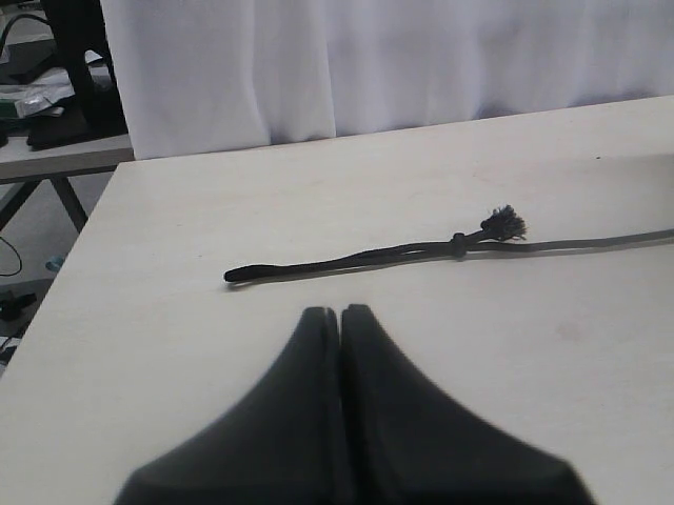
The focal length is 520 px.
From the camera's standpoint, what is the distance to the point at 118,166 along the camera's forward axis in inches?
26.36

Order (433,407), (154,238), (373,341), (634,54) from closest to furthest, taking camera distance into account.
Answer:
(433,407) < (373,341) < (154,238) < (634,54)

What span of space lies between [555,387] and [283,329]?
193 mm

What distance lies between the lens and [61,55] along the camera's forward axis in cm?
70.8

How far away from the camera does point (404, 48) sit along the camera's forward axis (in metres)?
0.62

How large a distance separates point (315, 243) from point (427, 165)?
7.25 inches

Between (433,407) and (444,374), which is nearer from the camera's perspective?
(433,407)

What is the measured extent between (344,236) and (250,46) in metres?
0.26

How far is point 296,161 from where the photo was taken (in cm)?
63.6

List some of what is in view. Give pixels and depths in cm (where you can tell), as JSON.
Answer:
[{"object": "table", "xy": [159, 348], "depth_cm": 39.6}, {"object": "black cord", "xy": [358, 258]}]

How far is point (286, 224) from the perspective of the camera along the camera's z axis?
0.52 metres

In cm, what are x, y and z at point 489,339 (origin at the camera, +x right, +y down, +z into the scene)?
(11.0, 7.9, 37.3)

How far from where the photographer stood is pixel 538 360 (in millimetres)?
353

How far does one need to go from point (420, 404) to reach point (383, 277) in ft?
1.20

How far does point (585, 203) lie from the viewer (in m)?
0.50

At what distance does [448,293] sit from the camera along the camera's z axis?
416mm

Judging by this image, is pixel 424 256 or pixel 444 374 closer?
pixel 444 374

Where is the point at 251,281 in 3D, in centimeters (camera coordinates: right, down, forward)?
(-7.3, 4.6, 45.2)
